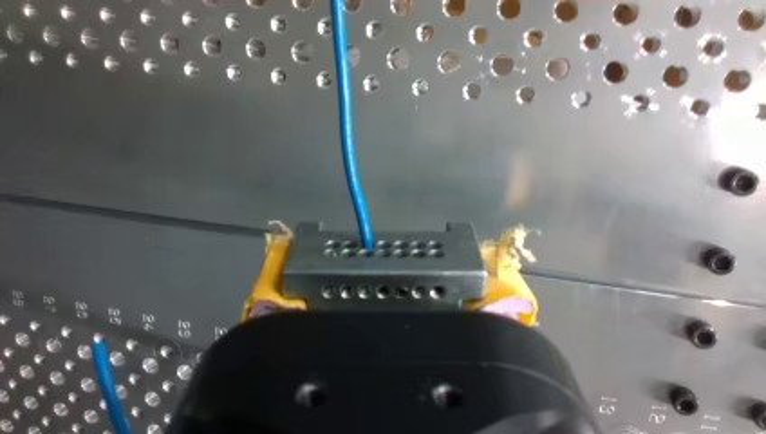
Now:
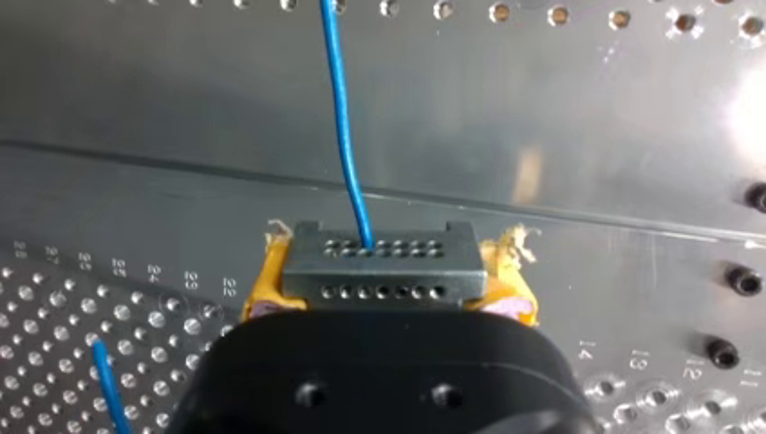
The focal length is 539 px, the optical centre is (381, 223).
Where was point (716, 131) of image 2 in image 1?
[671, 198]
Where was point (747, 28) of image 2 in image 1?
[697, 107]
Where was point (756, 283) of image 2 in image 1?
[710, 336]
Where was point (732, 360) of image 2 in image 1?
[692, 407]
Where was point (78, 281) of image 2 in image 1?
[74, 328]
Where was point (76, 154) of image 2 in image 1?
[75, 209]
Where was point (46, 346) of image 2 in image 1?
[41, 390]
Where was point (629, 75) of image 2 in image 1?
[592, 147]
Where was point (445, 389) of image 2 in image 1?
on the gripper
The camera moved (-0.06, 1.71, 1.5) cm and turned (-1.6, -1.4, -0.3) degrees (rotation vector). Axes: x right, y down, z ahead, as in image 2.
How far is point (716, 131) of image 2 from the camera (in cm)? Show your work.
Same point in image 1: (671, 198)
Lens distortion: small
Without the rotation = (671, 198) rotated by (1.6, 1.4, 0.3) degrees = (689, 184)
Shift in y = 184 - 131 = 53 px
Pixels from centre = 184 - 223 = -39 px
Depth = (focal length · move down - pixels from centre · move ahead) / shift = (539 · 1.71 - (-39) · 1.5) / 53 = (921.69 - (-58.5)) / 53 = 980.19 / 53 = 18.5 cm
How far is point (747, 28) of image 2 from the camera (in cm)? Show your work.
Same point in image 1: (697, 107)
Lens distortion: small
Without the rotation = (697, 107) rotated by (1.6, 1.4, 0.3) degrees = (718, 91)
Shift in y = 91 - 28 = 63 px
Pixels from centre = 91 - 223 = -132 px
Depth = (focal length · move down - pixels from centre · move ahead) / shift = (539 · 1.71 - (-132) · 1.5) / 63 = (921.69 - (-198)) / 63 = 1119.69 / 63 = 17.8 cm
